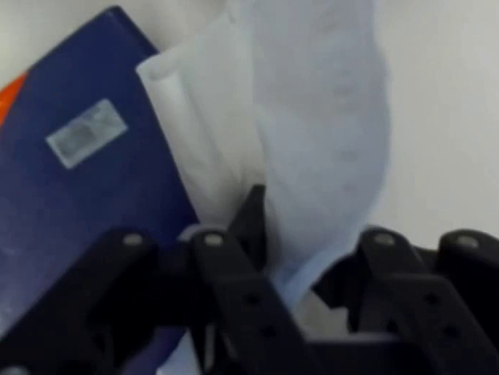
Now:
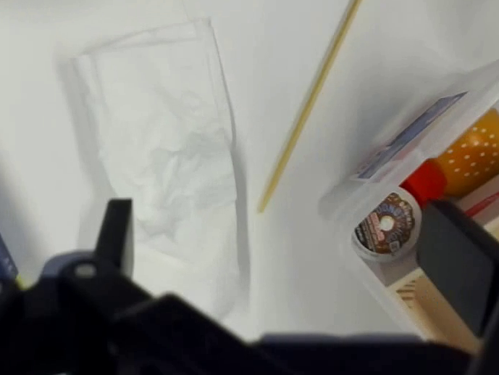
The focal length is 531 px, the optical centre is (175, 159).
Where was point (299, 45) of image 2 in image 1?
out of view
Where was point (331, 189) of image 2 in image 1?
out of view
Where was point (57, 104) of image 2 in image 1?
[421, 146]
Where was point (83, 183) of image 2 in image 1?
hidden
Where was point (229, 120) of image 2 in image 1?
out of view
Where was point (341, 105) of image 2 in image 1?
out of view
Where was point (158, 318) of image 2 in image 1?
on the gripper
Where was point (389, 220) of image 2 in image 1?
out of view
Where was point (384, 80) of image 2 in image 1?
out of view
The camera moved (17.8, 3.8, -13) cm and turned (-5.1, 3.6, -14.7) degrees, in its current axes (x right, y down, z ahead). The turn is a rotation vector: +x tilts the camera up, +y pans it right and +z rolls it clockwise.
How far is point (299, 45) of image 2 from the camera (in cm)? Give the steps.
In image 1: out of view, so can't triangulate
Depth ≈ 39.1 cm
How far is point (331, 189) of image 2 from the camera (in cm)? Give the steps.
In image 1: out of view, so can't triangulate
Depth ≈ 40.4 cm
